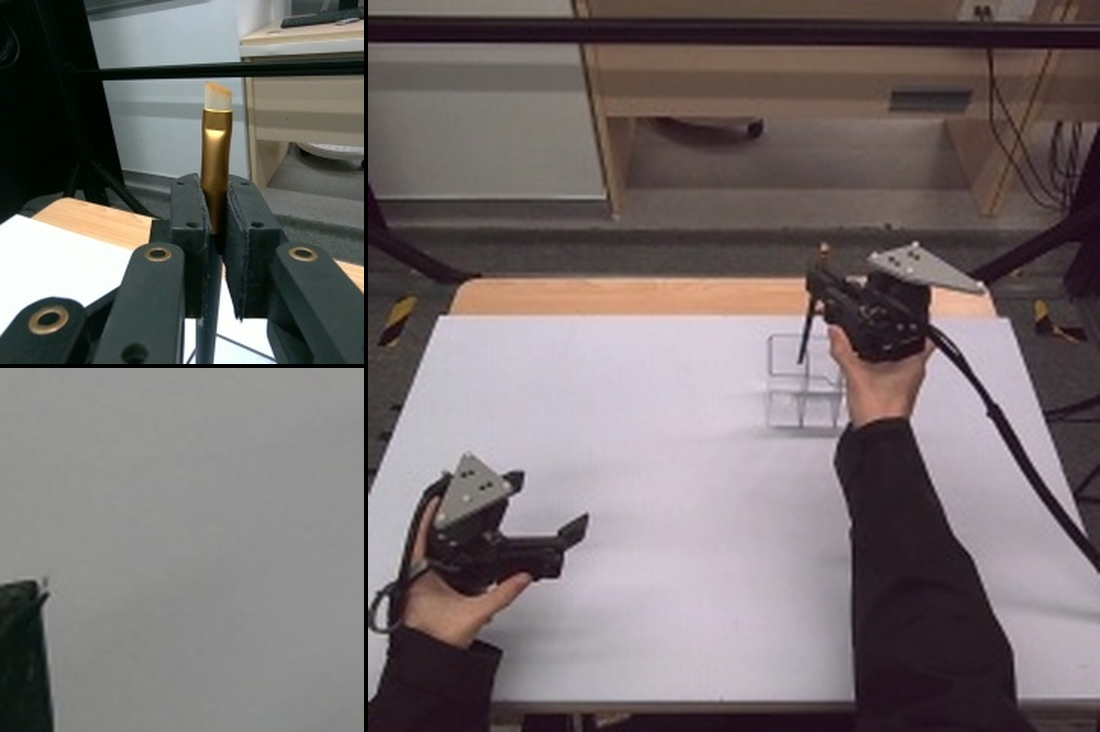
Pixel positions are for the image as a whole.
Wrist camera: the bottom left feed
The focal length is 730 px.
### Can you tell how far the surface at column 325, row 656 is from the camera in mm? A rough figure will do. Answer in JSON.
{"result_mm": 211}

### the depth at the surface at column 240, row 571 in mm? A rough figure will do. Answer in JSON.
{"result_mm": 235}

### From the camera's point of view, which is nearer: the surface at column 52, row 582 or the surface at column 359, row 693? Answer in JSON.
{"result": "surface at column 359, row 693"}

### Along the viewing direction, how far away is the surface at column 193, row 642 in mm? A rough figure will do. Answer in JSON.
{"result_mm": 218}

